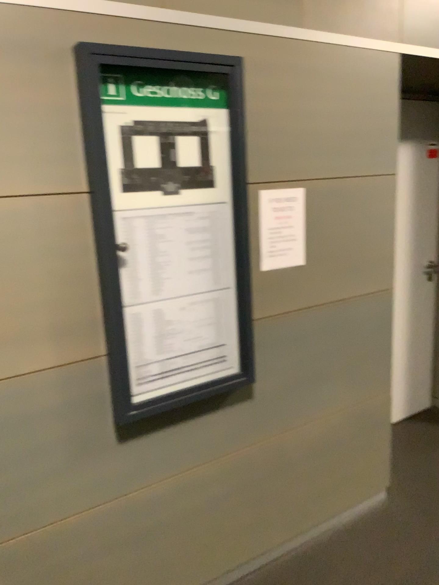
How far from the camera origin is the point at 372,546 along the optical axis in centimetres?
217

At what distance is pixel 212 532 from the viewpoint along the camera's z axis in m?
1.89

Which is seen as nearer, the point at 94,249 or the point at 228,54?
the point at 94,249

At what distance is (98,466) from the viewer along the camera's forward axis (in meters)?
1.60

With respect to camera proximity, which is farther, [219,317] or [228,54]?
[219,317]

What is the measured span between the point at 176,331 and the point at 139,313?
0.16 m

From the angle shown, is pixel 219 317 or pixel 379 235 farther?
pixel 379 235

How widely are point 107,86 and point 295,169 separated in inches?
29.8

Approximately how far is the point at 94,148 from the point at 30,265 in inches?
14.8

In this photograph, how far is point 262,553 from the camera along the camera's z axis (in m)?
2.05

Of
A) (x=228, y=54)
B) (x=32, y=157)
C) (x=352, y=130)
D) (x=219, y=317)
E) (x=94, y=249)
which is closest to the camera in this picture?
(x=32, y=157)

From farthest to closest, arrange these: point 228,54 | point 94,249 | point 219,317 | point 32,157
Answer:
point 219,317 > point 228,54 > point 94,249 > point 32,157

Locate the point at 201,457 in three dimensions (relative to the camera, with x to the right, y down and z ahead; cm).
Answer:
(-6, 63, 181)

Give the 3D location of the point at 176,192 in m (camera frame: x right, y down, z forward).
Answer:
(-0.14, -0.30, 1.59)

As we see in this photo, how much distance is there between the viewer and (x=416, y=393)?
10.6 ft

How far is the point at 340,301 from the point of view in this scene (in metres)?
2.06

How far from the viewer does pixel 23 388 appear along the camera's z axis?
1.43 meters

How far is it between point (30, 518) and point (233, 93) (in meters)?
1.47

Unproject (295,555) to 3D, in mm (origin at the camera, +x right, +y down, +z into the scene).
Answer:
(330, 1162, 2119)

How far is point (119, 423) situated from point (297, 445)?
83 centimetres

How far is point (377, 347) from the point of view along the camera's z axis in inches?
88.0

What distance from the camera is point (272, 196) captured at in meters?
1.79

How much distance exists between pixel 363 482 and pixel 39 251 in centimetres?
184
